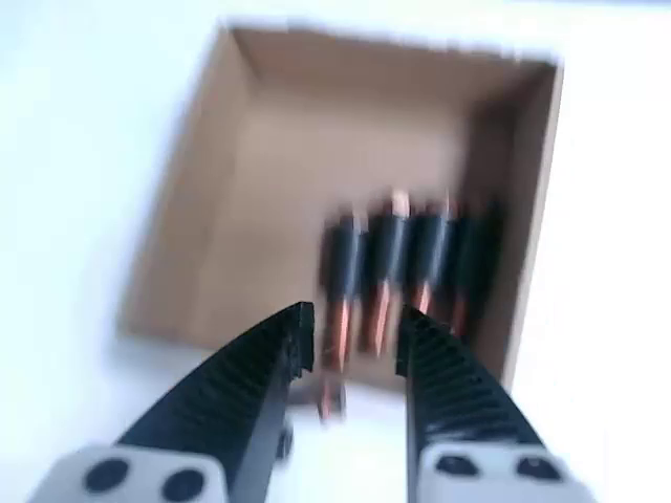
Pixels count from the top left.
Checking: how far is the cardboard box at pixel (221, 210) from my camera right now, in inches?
~9.9 in.
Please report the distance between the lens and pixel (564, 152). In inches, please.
~9.4 in.
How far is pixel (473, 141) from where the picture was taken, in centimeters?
~24.2 cm.
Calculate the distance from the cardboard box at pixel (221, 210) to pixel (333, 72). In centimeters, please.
~9.1 cm.
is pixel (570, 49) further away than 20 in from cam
No.
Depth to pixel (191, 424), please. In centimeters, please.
~8.8 cm.
